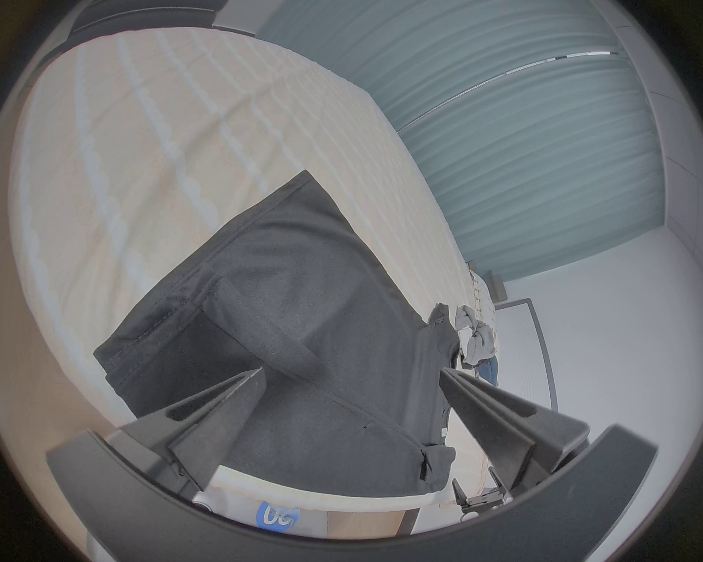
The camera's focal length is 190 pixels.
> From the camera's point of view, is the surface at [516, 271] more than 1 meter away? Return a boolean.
true
